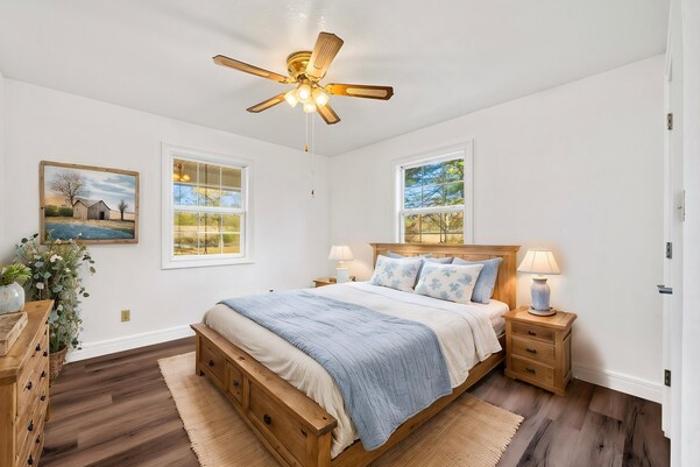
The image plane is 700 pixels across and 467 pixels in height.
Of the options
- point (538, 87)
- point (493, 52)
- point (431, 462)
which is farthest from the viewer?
point (538, 87)

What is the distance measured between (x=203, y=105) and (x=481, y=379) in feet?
12.1

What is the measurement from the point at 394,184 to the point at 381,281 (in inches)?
54.3

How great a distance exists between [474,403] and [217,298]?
3088 mm

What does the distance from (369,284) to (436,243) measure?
3.06ft

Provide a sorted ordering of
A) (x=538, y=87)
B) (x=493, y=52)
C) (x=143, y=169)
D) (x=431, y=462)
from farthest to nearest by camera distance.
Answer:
(x=143, y=169) > (x=538, y=87) > (x=493, y=52) > (x=431, y=462)

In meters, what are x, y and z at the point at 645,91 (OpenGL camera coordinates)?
(2.23, 1.07, -2.30)

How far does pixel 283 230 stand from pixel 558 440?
3700 millimetres

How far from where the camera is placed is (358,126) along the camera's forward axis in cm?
364

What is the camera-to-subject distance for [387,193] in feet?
13.6

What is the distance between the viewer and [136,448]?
5.66 feet

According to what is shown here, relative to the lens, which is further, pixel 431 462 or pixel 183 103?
pixel 183 103

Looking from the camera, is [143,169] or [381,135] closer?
[143,169]

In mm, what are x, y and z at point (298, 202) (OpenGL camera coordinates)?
(-804, 493, -4644)

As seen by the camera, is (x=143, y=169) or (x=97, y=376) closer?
(x=97, y=376)

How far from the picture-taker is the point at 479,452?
1.73m

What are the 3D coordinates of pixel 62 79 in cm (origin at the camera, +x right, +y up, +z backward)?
(-250, 134, -256)

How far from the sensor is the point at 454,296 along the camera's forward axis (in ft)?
9.06

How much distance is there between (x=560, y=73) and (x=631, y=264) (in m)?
1.62

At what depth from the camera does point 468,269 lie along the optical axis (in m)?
2.84

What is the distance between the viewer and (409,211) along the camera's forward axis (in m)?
3.96

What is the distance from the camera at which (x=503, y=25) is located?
1.90 m

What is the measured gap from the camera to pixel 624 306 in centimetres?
237
